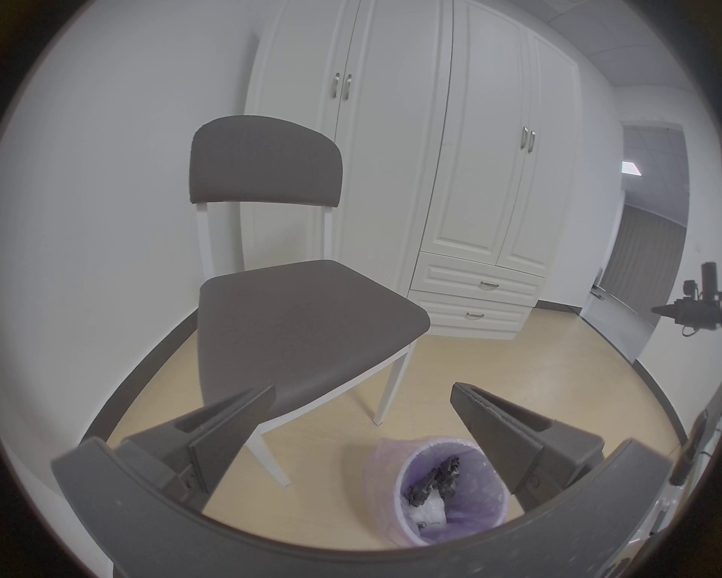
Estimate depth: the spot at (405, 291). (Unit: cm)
Roughly 89.6 cm from the viewpoint.
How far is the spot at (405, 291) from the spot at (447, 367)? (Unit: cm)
roughly 40.8 cm
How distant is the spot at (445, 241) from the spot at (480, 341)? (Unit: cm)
Close to 65.3 cm.
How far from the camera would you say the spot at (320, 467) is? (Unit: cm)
40.8 cm from the camera.
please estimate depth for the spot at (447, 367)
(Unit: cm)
It's about 81.3 cm away.
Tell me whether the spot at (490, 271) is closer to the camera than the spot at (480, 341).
Yes
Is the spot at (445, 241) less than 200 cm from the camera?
Yes
